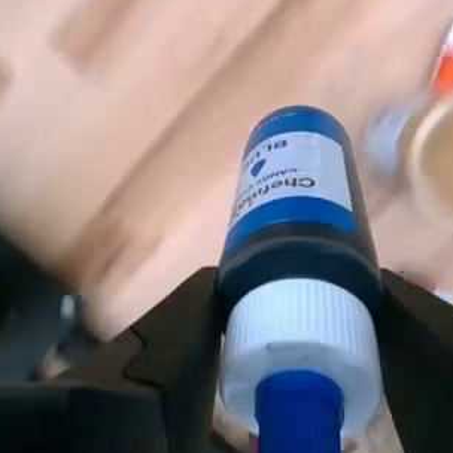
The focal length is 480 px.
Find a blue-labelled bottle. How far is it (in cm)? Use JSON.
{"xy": [300, 289], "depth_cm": 8.3}
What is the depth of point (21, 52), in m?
0.30
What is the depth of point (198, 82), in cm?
30.4
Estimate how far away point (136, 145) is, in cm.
31.3
